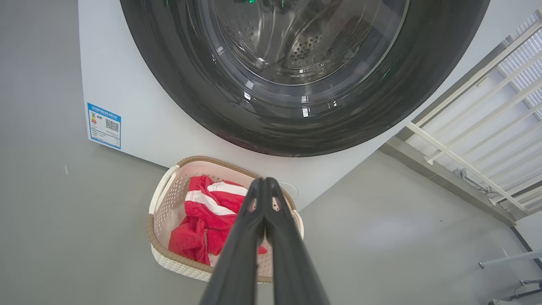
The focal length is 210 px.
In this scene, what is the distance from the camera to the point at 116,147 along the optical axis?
477 mm

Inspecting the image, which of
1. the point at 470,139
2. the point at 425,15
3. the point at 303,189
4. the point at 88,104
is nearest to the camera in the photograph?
the point at 425,15

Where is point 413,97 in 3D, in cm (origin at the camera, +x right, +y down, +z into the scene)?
(24.1, -11.0, 34.2)

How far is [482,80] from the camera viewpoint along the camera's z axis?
1220 millimetres

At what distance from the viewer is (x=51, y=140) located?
1.384ft

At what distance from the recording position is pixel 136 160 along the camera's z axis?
1.670 ft

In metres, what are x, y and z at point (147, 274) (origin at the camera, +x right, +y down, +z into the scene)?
(-0.244, 0.223, 0.393)

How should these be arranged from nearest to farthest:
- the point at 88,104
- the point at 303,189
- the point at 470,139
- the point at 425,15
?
the point at 425,15 → the point at 88,104 → the point at 303,189 → the point at 470,139

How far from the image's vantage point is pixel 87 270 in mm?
344

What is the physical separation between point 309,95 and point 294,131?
7.9 cm

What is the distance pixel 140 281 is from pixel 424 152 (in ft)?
6.390

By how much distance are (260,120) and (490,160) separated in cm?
203.7

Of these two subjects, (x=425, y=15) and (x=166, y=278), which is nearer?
(x=425, y=15)

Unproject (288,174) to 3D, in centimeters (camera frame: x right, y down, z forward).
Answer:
(4.3, 3.4, 53.5)

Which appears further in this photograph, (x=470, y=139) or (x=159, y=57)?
(x=470, y=139)

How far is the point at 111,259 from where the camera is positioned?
375mm

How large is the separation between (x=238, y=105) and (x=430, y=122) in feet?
5.213

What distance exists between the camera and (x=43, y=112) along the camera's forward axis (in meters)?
0.442

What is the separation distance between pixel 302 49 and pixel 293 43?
0.019 meters

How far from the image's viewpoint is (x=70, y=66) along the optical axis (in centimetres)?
53.7

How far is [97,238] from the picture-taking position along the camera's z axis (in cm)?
37.9

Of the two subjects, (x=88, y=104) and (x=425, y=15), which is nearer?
(x=425, y=15)

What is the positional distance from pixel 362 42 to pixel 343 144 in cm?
18.5
